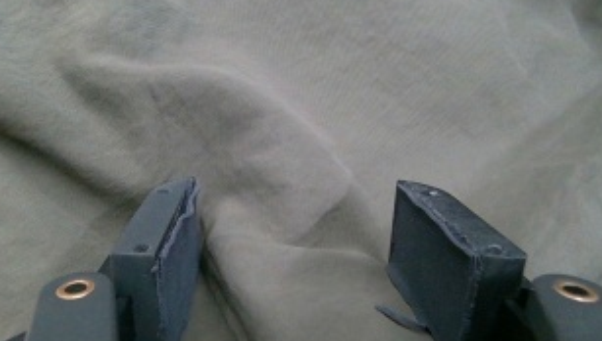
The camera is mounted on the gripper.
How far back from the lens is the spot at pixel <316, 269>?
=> 112 millimeters
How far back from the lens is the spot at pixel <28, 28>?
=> 136 millimeters
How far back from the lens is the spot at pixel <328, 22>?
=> 181 millimeters
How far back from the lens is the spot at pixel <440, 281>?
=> 87 millimeters
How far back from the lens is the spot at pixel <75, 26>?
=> 141 millimeters
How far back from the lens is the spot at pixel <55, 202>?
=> 110 millimeters
